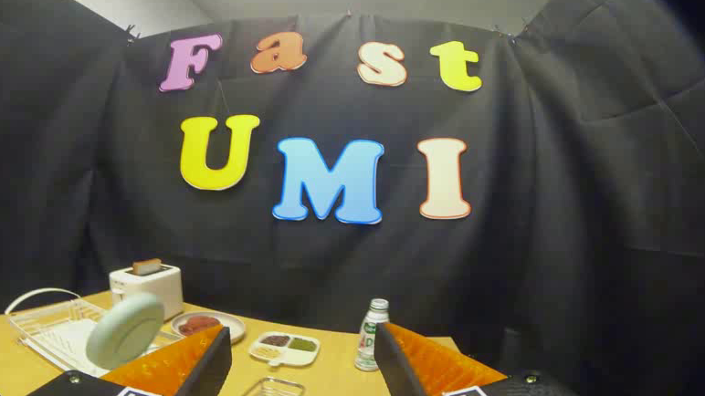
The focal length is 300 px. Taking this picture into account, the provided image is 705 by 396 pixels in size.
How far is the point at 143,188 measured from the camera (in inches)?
37.51

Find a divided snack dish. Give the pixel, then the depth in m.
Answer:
[286, 349], 0.592 m

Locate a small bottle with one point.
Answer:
(371, 335)

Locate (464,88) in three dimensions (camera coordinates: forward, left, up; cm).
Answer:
(100.1, -43.0, 47.0)

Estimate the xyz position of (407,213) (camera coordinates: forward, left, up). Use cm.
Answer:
(93.5, -17.6, -5.6)

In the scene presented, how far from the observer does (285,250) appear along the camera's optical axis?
3.066 feet

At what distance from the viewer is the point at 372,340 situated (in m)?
0.546

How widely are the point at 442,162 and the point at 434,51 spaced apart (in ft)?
1.773

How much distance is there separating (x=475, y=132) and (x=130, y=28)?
1.959 m

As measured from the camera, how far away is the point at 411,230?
926 mm

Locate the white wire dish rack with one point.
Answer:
(50,325)

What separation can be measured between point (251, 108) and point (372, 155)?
484 mm

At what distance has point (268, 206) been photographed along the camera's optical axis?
0.960 m

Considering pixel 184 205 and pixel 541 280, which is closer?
pixel 541 280

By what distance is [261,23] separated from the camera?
3.520 ft

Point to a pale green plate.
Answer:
(125, 329)

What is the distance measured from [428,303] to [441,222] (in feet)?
0.980

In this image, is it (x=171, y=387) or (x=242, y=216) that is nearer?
(x=171, y=387)

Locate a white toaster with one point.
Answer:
(148,287)

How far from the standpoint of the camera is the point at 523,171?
90.7 centimetres

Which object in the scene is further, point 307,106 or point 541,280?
point 307,106

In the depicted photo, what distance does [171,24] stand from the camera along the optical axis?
1509 mm
